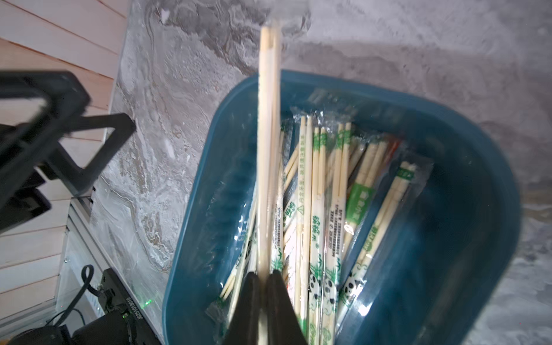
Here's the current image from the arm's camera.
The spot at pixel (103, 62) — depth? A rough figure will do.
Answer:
14 inches
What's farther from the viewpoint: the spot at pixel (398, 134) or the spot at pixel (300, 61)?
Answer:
the spot at pixel (300, 61)
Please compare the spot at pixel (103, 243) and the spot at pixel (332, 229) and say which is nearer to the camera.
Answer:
the spot at pixel (332, 229)
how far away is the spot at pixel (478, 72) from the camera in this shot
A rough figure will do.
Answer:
5 inches
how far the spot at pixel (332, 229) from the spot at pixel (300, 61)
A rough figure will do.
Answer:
5 inches
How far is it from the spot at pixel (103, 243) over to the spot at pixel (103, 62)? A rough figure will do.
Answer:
13 inches
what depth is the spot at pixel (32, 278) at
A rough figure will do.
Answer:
17 inches
